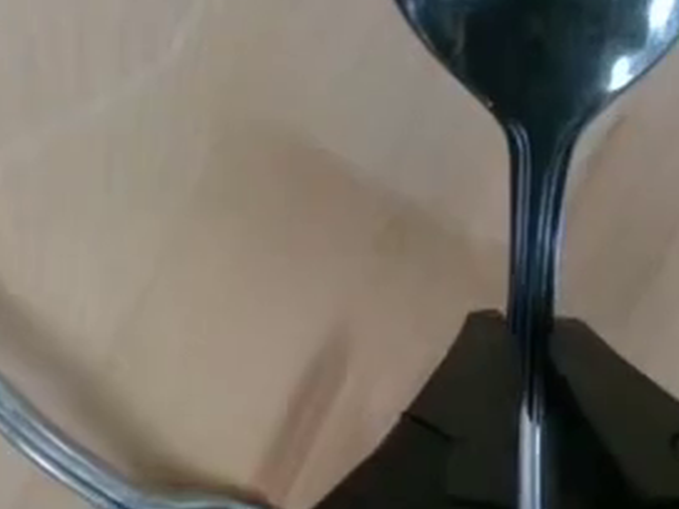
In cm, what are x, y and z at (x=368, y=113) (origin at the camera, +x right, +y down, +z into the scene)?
(0.5, -2.1, 12.3)

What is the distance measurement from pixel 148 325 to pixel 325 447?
0.118 ft

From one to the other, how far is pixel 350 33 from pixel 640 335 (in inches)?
2.55

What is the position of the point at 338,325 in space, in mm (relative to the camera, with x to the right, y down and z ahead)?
(0, 11, 134)

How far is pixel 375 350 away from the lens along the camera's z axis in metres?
0.134

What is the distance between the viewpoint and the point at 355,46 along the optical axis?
121mm

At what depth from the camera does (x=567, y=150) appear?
92 mm

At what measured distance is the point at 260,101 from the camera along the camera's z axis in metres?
0.126

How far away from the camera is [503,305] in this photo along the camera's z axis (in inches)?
5.02

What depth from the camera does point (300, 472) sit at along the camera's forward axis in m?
0.142

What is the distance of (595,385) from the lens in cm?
8.1

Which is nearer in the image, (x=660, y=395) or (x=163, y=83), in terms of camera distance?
(x=660, y=395)

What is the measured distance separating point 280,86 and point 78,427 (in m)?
0.070

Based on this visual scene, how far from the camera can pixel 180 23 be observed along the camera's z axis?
0.125 metres

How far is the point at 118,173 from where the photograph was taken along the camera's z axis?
0.134m

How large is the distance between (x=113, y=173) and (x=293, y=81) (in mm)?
33

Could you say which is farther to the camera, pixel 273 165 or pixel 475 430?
pixel 273 165

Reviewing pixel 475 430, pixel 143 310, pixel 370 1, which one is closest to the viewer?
pixel 475 430

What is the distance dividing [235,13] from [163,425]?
7.0cm

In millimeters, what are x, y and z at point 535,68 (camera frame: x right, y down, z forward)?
(22, -21, 90)

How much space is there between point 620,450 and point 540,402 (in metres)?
0.023

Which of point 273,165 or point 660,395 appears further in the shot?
point 273,165

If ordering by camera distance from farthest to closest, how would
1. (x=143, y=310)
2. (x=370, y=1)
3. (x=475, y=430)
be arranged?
(x=143, y=310), (x=370, y=1), (x=475, y=430)
